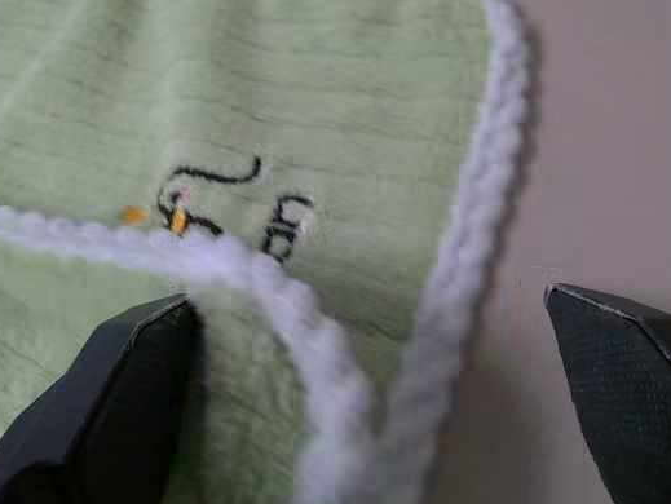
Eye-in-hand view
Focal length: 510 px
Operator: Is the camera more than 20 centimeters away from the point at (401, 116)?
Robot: No
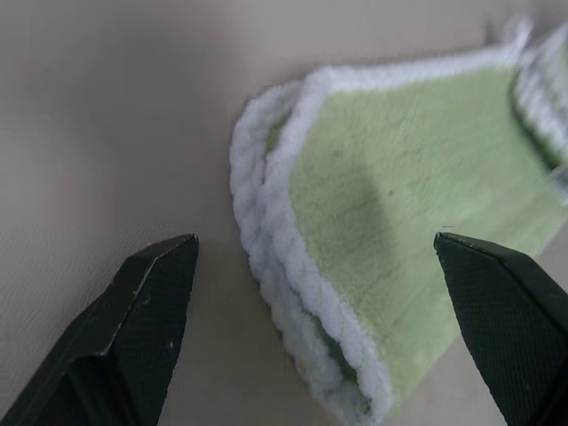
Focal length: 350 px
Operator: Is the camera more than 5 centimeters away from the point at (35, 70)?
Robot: Yes
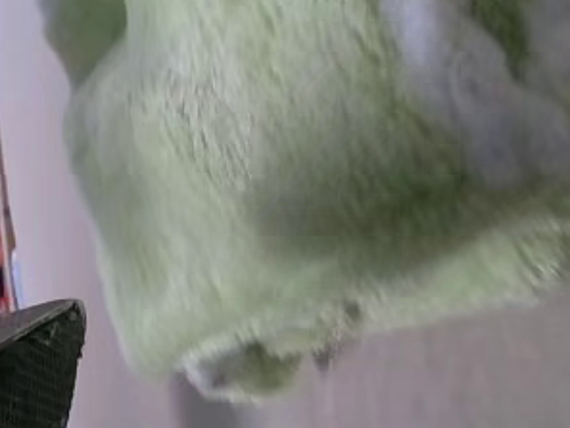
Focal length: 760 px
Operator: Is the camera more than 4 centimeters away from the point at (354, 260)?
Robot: Yes
